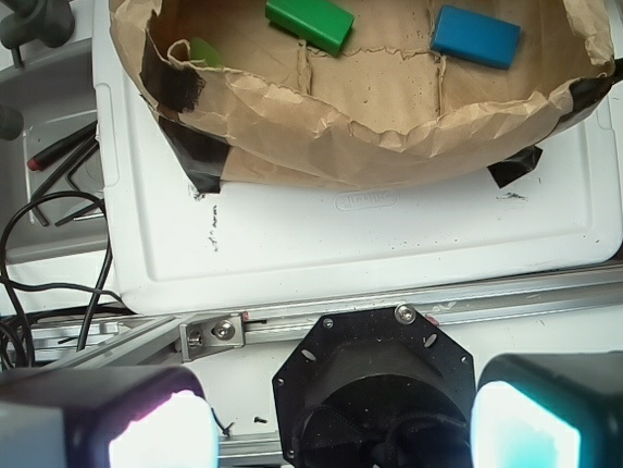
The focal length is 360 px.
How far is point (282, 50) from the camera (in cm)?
29.4
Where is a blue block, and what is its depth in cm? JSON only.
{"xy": [475, 35], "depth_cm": 26.9}
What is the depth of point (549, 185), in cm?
29.1
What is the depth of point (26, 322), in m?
0.286
